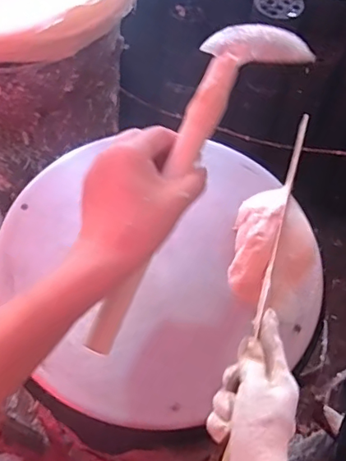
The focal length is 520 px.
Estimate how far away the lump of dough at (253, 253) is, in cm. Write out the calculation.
Edges: (282, 187), (248, 303)
Physical span ≈ 14.2 cm
Span in the image = √((282 − 248)² + (303 − 187)²) = 121 px
Depth = focal length × physical span / span in the image = 520 × 14.2 / 121 = 61.0 cm
